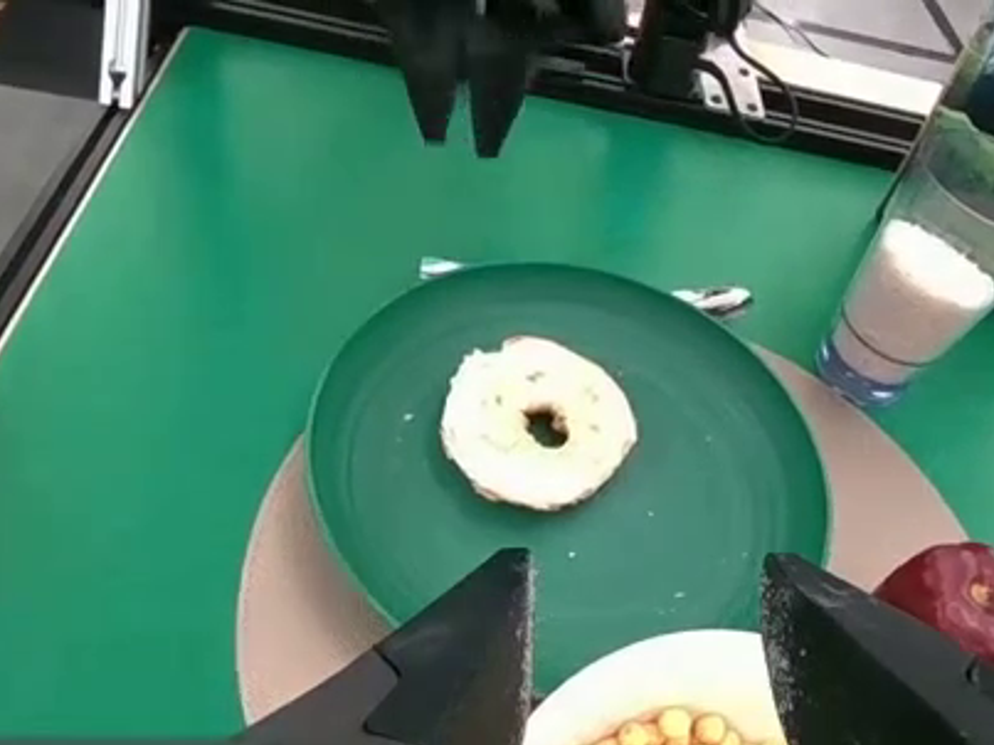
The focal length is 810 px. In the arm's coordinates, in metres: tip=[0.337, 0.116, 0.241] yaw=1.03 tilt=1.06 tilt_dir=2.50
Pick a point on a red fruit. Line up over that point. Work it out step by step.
Red fruit: at (955, 588)
Spot straight below the gripper: below the picture
Offset right in the picture ≈ 0.181 m
Offset up in the picture ≈ 0.113 m
Picture right, in the arm's axes = (cos(yaw), sin(yaw)) = (cos(1.03), sin(1.03)) = (0.515, 0.857)
Picture up, in the arm's axes = (-sin(yaw), cos(yaw)) = (-0.857, 0.515)
Move = offset right · picture right + offset up · picture up = 0.181 · (0.515, 0.857) + 0.113 · (-0.857, 0.515) = (-0.004, 0.213) m
Target = tip + move = (0.337, 0.116) + (-0.004, 0.213) = (0.333, 0.329) m
Distance to move = √((-0.004)² + 0.213²) = 0.213 m
Lined up before the move (within 0.02 m)? 0.213 ≥ 0.02, so no
